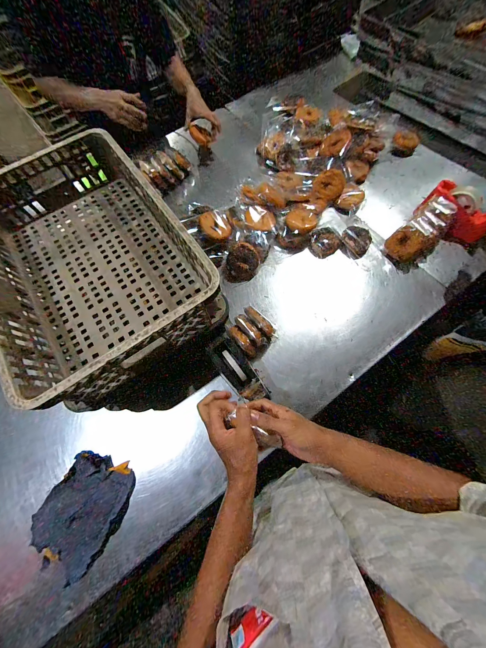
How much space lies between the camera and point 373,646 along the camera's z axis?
162mm

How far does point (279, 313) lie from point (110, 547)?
2.263ft

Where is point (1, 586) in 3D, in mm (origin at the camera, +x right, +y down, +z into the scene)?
(-530, 574, 525)

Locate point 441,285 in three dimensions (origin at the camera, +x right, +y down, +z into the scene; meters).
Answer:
(0.604, -0.116, 0.728)

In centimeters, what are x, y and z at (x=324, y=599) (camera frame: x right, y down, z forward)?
(7.1, 23.8, 20.7)

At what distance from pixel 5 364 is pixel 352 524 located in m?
0.58

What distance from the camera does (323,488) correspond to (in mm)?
365

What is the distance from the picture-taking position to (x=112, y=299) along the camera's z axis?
0.60 m

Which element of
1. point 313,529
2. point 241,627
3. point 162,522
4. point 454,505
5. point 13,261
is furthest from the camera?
point 13,261

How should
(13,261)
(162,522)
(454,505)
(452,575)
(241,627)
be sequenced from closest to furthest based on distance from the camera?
(452,575) < (241,627) < (454,505) < (162,522) < (13,261)

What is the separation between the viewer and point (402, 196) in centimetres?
82.9

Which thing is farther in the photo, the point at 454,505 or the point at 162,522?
the point at 162,522

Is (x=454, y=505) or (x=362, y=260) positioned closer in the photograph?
(x=454, y=505)

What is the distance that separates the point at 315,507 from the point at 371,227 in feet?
2.78

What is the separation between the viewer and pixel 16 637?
0.49m

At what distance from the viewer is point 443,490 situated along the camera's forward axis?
33.8 cm

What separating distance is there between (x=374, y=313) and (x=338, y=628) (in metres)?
0.67

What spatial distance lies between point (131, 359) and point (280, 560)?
1.271ft

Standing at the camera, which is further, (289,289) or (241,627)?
(289,289)

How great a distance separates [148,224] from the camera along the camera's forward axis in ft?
2.21

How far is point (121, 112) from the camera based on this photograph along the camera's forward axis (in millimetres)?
787

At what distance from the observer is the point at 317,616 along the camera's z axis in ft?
0.65

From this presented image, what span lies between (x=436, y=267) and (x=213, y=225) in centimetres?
70.0
